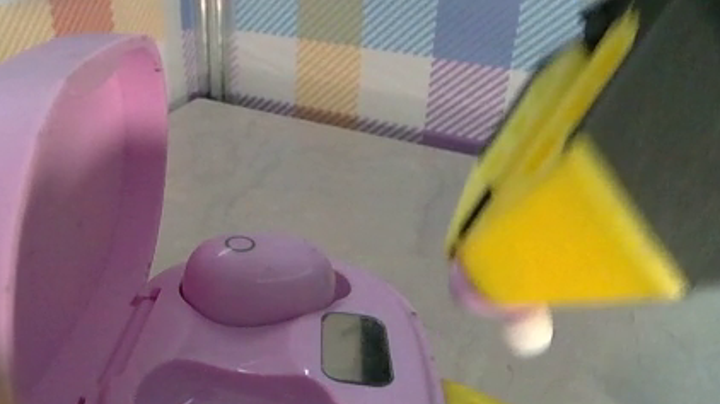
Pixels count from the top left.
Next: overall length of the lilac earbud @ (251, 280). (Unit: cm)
2.1 cm
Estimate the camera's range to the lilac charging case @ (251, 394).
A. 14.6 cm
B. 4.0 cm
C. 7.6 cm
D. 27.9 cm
C
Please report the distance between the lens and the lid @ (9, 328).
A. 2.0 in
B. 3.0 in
A
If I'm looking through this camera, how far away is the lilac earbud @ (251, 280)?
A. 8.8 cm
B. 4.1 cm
A
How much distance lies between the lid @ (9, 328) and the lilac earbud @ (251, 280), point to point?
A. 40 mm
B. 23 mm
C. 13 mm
A
